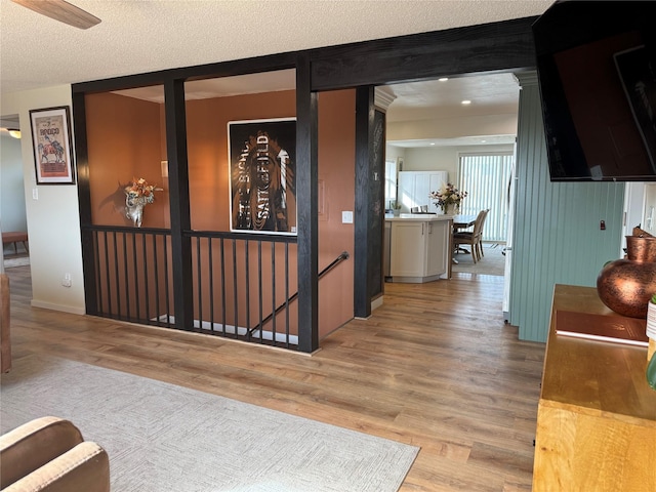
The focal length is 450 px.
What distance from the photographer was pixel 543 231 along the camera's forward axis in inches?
146

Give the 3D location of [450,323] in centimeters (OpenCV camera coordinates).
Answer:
(120, 76, 442)

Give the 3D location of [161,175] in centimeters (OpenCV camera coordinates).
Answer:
(-213, -90, 575)

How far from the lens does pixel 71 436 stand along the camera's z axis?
3.58 feet

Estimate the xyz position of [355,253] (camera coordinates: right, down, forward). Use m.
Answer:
(0.28, 0.08, 4.67)

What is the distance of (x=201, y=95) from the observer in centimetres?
535

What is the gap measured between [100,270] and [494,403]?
4.26 meters

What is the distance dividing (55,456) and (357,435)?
1.65 meters

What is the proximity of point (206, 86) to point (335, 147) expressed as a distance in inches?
61.2

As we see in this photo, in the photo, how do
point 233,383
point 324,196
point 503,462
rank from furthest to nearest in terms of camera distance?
1. point 324,196
2. point 233,383
3. point 503,462

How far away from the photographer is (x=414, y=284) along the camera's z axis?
631cm

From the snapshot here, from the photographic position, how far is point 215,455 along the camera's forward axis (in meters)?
2.21

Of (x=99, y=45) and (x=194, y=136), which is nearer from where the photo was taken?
(x=99, y=45)

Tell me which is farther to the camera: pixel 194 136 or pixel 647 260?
pixel 194 136

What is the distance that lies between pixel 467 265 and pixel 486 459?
6051 mm

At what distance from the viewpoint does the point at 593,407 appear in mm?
1072

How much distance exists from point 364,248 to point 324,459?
265 cm

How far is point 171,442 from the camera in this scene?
2328 millimetres

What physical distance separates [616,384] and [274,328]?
280 centimetres

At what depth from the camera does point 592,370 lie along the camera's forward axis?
1.27 metres

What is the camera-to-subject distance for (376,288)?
16.4 ft

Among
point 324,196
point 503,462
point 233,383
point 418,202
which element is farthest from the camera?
point 418,202
